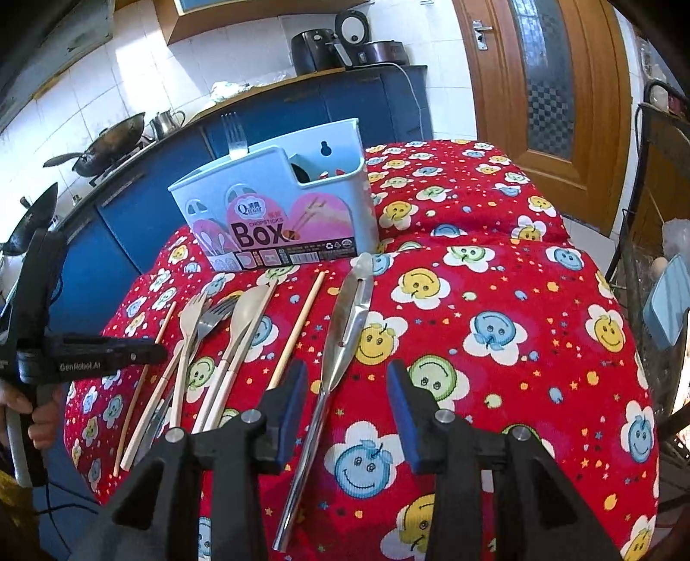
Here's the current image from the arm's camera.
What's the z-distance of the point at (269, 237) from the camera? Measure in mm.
About 221 millimetres
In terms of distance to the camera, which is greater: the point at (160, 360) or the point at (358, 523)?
The point at (160, 360)
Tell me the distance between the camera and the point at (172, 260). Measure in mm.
About 336 millimetres
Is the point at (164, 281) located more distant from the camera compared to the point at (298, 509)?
Yes
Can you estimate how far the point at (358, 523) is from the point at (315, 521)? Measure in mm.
About 21 millimetres
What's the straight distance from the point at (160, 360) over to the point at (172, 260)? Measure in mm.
About 210 millimetres
